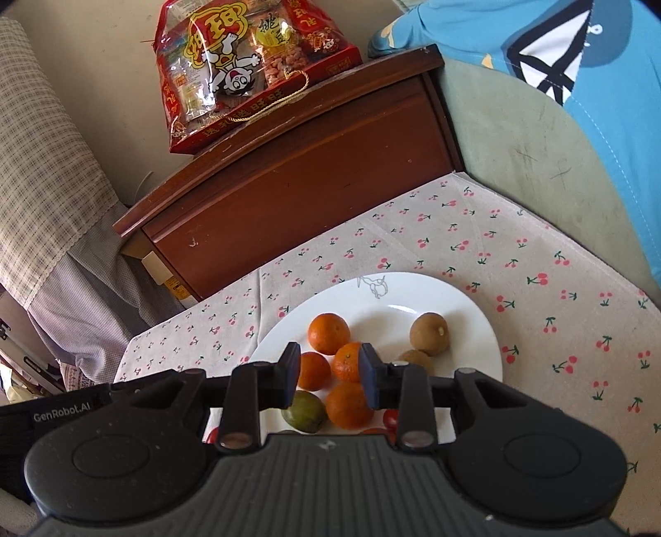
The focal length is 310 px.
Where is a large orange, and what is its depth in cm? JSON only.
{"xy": [329, 332], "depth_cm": 22.7}
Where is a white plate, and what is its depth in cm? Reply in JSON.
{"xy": [379, 306], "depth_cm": 24.9}
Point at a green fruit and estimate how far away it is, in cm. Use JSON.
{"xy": [306, 414], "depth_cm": 18.3}
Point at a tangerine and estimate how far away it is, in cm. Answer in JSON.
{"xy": [315, 368], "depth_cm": 21.1}
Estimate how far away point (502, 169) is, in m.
0.27
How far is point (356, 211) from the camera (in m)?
0.40
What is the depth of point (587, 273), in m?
0.17
